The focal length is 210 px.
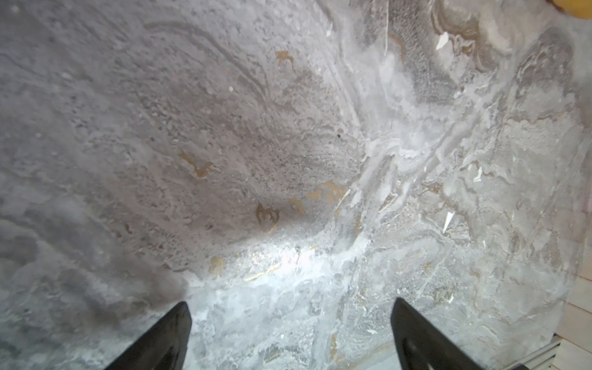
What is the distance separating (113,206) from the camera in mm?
81

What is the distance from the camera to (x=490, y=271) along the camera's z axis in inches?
9.67

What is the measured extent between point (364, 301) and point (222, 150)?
5.67 inches

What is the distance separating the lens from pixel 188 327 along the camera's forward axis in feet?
0.30

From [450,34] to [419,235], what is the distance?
0.440 ft

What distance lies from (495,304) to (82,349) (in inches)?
15.77

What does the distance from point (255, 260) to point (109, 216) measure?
0.07 meters

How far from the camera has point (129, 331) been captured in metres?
0.09

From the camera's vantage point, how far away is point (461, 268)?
214 millimetres

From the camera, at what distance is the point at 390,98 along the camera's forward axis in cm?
13.0

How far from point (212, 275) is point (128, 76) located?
0.285ft

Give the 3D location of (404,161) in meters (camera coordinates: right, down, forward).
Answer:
(0.074, -0.015, 0.147)

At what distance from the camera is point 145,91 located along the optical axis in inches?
3.11

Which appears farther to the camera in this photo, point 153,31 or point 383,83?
point 383,83

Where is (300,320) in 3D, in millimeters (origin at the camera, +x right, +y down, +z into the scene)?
(2, 82, 136)

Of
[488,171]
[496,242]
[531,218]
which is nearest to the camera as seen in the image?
[488,171]

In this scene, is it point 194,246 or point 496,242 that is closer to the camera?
point 194,246

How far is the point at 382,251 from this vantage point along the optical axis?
15.7 cm

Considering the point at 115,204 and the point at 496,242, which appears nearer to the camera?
the point at 115,204

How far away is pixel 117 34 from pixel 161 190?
0.05 m

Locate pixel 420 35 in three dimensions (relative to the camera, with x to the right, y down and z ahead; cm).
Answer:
(7.5, -8.4, 13.0)

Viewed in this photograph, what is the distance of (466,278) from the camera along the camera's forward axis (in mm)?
223

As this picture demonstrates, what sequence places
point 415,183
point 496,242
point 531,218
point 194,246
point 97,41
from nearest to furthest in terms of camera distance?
point 97,41 → point 194,246 → point 415,183 → point 496,242 → point 531,218
